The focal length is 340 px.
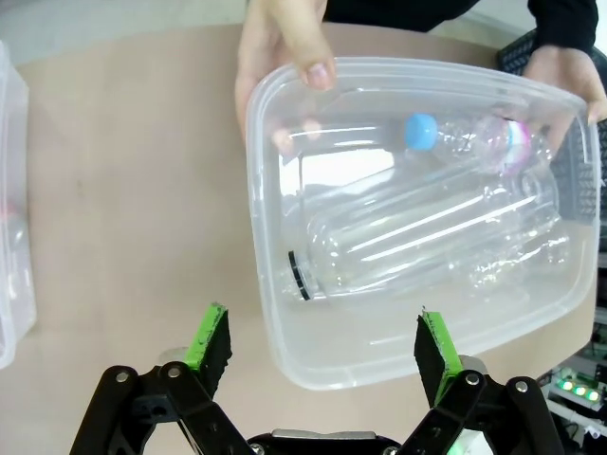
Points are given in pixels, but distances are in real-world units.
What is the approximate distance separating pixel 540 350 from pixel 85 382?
716 millimetres

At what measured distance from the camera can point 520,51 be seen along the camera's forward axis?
0.383 meters

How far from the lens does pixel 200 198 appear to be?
0.357 metres

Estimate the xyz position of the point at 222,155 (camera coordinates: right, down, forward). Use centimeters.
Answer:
(-8.8, -8.3, 36.1)

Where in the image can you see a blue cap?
[419,131]

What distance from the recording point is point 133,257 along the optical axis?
341 millimetres

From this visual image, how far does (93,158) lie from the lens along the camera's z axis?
325 mm

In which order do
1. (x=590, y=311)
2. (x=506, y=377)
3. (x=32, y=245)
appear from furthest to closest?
(x=590, y=311) > (x=506, y=377) > (x=32, y=245)

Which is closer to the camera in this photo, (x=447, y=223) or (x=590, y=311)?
(x=447, y=223)

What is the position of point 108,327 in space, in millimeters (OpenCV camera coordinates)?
(-220, 107, 335)

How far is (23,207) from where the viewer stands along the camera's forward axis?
11.93 inches

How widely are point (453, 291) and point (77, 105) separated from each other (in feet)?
1.548

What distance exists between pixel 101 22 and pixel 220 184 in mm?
1249

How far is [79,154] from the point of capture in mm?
320

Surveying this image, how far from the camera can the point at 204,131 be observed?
1.165ft

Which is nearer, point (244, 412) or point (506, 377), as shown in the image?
point (244, 412)

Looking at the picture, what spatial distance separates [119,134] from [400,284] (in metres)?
0.345

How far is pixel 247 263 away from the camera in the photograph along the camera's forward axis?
372mm
